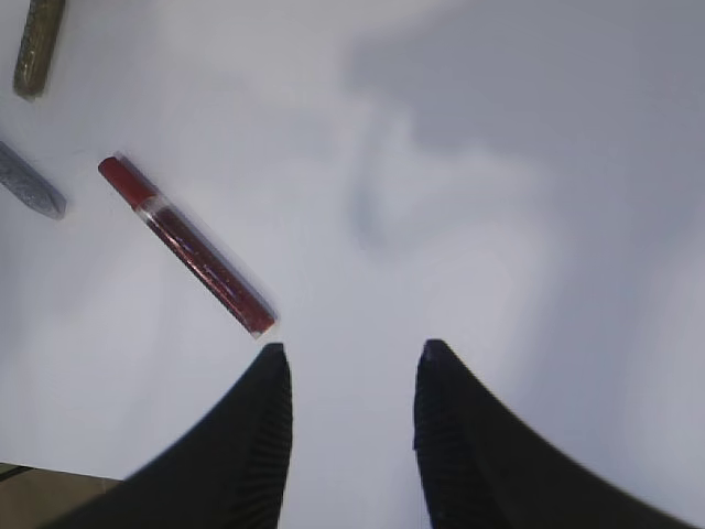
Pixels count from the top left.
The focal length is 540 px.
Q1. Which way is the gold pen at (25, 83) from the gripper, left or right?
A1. Left.

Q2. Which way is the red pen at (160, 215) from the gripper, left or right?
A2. Left.

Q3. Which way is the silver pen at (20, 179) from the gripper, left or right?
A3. Left.

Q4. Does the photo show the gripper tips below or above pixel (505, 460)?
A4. Above.

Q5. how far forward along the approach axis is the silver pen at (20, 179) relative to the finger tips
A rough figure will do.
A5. 22 cm.

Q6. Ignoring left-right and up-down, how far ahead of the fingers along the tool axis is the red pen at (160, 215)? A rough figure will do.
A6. 18 cm.

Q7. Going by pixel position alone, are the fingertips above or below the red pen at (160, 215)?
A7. Below.

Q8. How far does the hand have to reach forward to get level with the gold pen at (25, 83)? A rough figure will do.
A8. 22 cm.

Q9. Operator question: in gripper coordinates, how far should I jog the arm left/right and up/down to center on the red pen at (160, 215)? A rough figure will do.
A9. 10 cm to the left and 4 cm down.

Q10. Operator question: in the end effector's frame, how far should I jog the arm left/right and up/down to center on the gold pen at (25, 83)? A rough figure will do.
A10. 18 cm to the left and 3 cm up.

